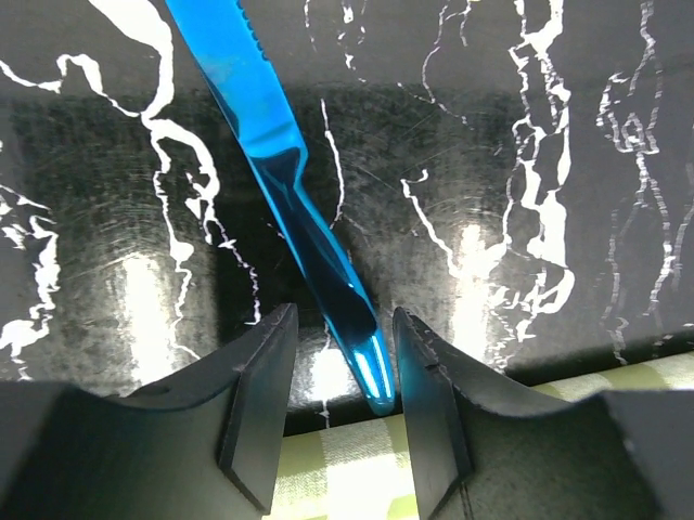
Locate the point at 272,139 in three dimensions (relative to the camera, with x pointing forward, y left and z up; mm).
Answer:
(137, 25, 40)

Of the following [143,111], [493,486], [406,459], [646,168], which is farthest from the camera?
[646,168]

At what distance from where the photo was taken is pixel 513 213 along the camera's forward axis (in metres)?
0.165

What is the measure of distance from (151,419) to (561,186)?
0.170m

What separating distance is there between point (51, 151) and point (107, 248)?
32 millimetres

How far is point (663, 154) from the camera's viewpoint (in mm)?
176

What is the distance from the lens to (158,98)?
12.8 cm

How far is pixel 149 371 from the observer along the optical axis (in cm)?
14.6

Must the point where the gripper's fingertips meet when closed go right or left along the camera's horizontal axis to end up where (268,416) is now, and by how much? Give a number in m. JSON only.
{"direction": "left", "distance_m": 0.019}

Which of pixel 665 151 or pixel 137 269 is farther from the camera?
pixel 665 151

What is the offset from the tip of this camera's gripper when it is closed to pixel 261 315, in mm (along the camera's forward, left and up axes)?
(2, 29, 1)

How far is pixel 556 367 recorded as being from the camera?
188 millimetres

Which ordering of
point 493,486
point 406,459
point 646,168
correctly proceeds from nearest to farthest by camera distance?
point 493,486
point 406,459
point 646,168

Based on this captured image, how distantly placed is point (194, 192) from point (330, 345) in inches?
2.86

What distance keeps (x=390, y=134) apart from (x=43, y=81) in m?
0.106

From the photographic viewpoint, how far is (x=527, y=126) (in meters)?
0.158

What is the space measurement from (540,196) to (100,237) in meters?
0.159

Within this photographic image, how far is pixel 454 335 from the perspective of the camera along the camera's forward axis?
17.2cm

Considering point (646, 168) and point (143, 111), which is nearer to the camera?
point (143, 111)

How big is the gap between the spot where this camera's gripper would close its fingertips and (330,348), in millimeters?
17

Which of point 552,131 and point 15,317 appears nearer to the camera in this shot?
point 15,317

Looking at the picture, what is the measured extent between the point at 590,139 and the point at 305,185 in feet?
0.378

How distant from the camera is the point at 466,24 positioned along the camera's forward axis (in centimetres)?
14.4

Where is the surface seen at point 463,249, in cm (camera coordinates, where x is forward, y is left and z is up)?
(16.4, -4.5, 0.6)

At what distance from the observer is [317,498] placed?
0.150m

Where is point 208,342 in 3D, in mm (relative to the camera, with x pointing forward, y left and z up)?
(149, 49, -28)

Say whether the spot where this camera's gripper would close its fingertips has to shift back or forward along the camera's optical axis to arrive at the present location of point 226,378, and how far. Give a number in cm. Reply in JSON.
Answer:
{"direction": "back", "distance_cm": 6.6}
